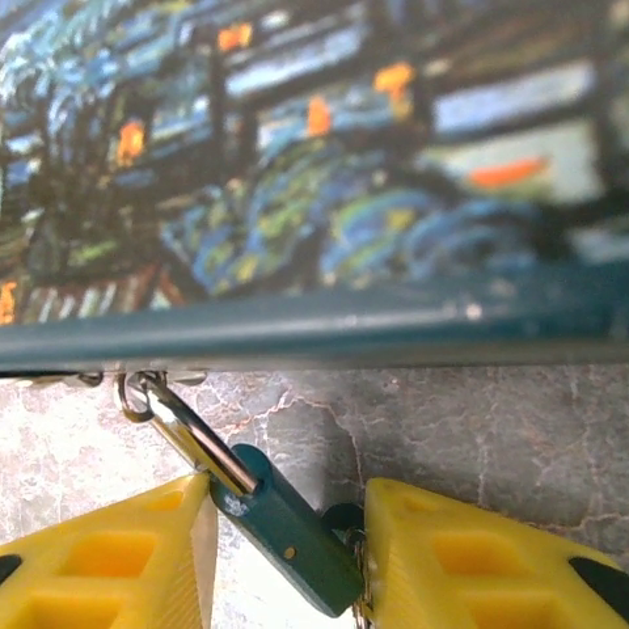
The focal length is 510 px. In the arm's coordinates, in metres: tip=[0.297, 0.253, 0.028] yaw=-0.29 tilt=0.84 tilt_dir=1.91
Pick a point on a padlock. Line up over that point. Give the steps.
Padlock: pixel (291, 535)
Going straight down, the gripper lands at: (295, 502)
Error right in the image ≈ 0.004 m
Error up in the image ≈ -0.004 m
Image right, in the arm's axes = (cos(yaw), sin(yaw)) = (cos(-0.29), sin(-0.29)) = (0.958, -0.286)
Image up, in the arm's axes = (-sin(yaw), cos(yaw)) = (0.286, 0.958)
Move = error right × image right + error up × image up = 0.004 × (0.958, -0.286) + (-0.004) × (0.286, 0.958) = (0.003, -0.005) m
New position = tip + move = (0.297, 0.253) + (0.003, -0.005) = (0.300, 0.248) m
Length of the move = √(0.003² + (-0.005)²) = 0.006 m
Lined up already (within 0.02 m)? 0.006 < 0.02, so yes
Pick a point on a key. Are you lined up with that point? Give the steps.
Key: pixel (241, 485)
Going straight down, the gripper lands at: (295, 502)
Error right in the image ≈ -0.001 m
Error up in the image ≈ 0.004 m
Image right, in the arm's axes = (cos(yaw), sin(yaw)) = (cos(-0.29), sin(-0.29)) = (0.958, -0.286)
Image up, in the arm's axes = (-sin(yaw), cos(yaw)) = (0.286, 0.958)
Move = error right × image right + error up × image up = -0.001 × (0.958, -0.286) + 0.004 × (0.286, 0.958) = (0.000, 0.004) m
New position = tip + move = (0.297, 0.253) + (0.000, 0.004) = (0.297, 0.257) m
Length of the move = √(0.000² + 0.004²) = 0.004 m
Lined up (within 0.02 m)? 0.004 < 0.02, so yes
